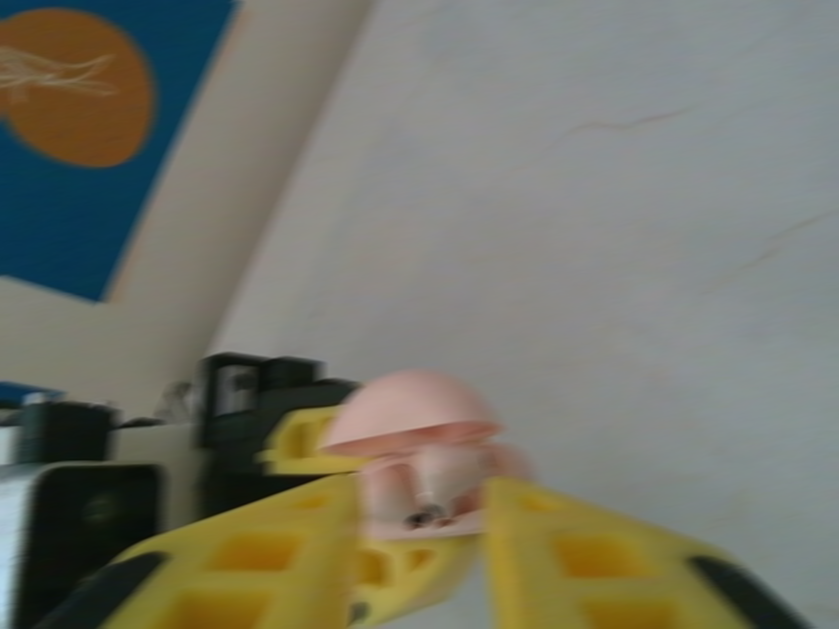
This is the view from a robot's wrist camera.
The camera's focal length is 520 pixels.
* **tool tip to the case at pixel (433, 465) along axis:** 1.7 cm
